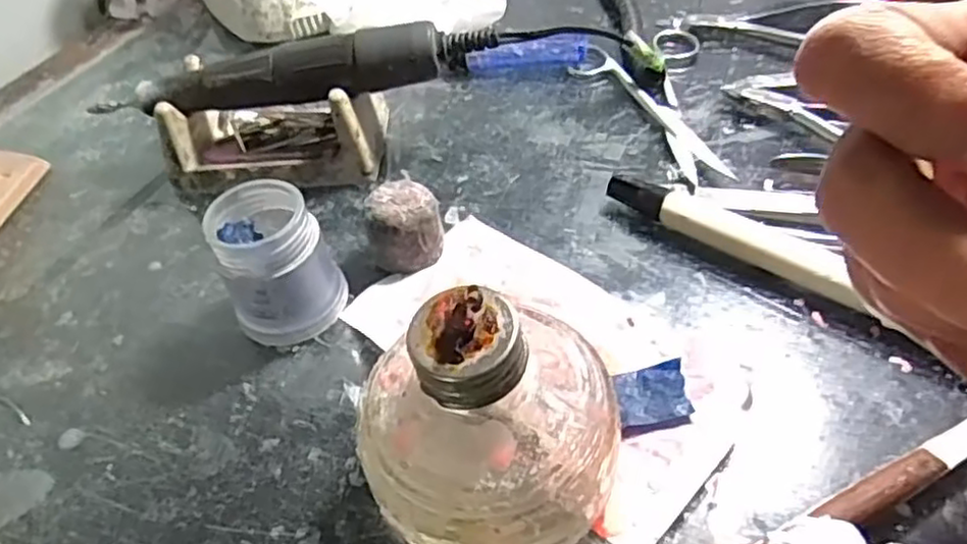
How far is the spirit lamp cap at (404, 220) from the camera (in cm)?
29.4
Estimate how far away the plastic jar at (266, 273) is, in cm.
27.4
